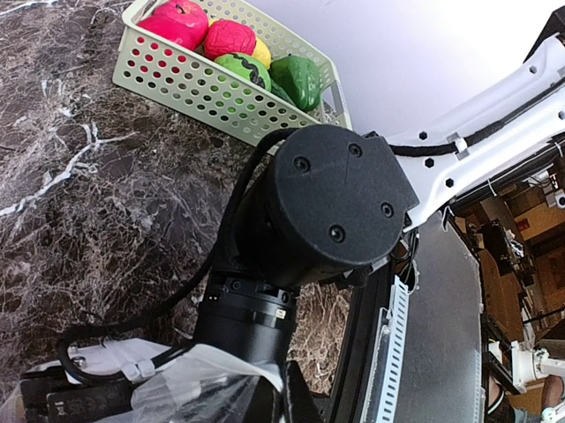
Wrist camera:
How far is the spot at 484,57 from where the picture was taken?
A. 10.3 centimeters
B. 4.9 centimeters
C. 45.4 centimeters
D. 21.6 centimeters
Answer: C
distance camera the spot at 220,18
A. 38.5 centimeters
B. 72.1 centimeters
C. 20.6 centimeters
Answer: A
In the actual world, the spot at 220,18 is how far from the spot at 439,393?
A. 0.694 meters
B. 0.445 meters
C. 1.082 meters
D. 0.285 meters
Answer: A
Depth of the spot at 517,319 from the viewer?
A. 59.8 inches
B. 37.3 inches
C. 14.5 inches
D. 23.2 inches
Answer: A
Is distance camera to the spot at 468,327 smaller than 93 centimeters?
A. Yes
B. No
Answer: A
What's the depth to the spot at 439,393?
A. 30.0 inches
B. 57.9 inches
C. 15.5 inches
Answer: C
